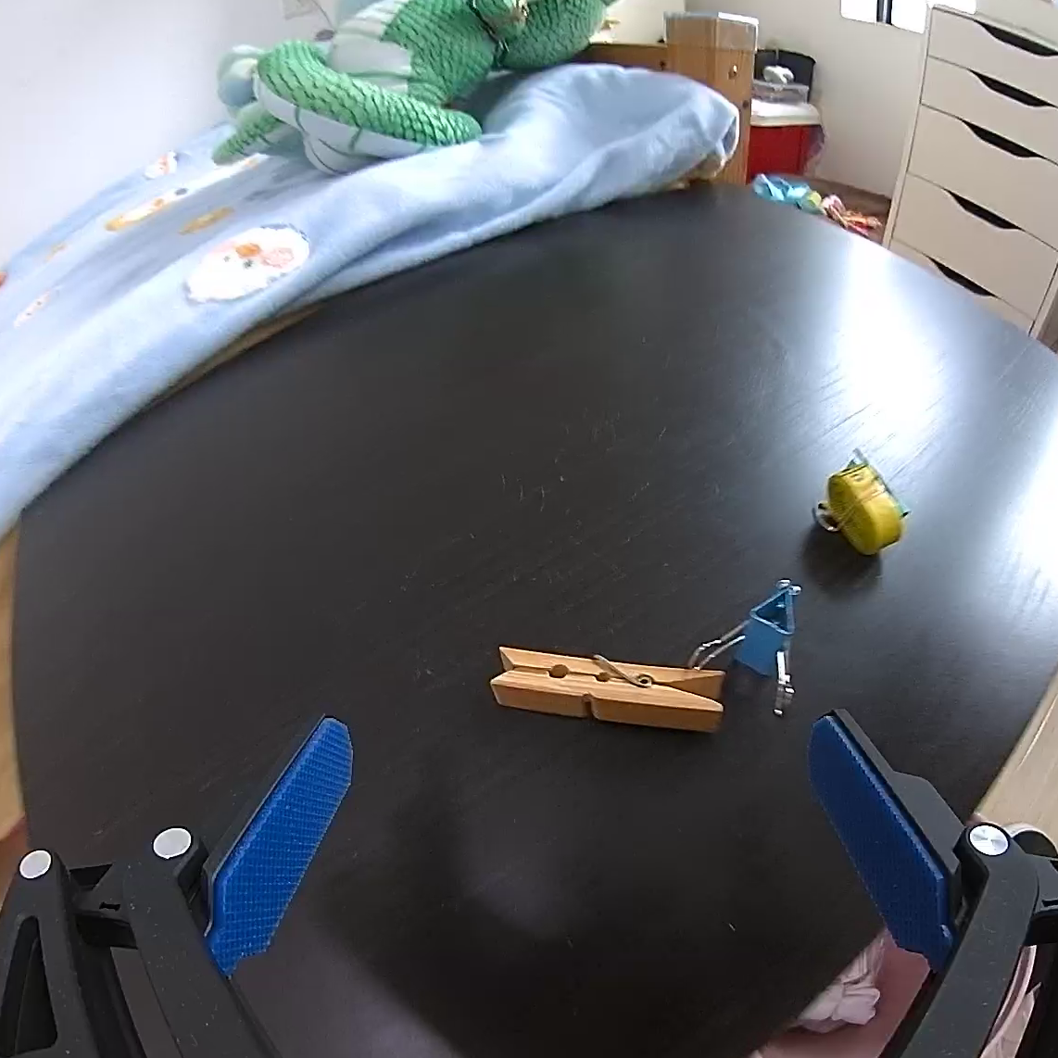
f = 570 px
If the robot picked up the wooden clothespin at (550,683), it would carry it to the green plush toy by moving it to the left in the frame.
the depth move for the green plush toy to reach the wooden clothespin, relative to the camera, is closer
Vertical direction in the photo, the wooden clothespin to the green plush toy: up.
